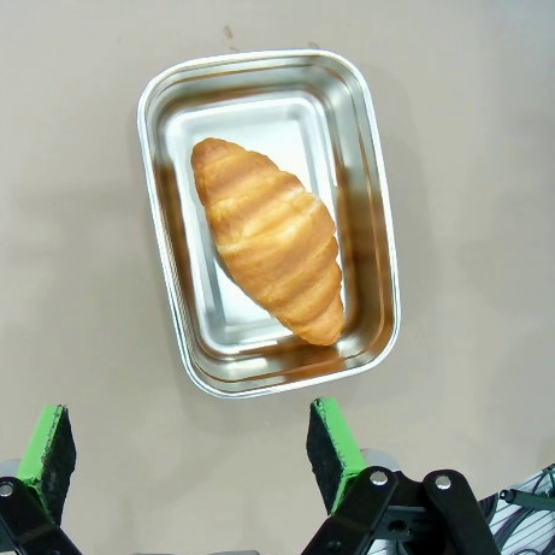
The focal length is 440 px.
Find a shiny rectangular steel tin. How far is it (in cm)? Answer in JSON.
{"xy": [296, 107], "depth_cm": 26.7}
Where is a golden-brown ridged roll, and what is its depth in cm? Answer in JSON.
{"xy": [272, 229], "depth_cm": 24.9}
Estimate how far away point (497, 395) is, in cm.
32.1
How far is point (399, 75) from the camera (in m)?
0.266
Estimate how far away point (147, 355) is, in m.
0.297
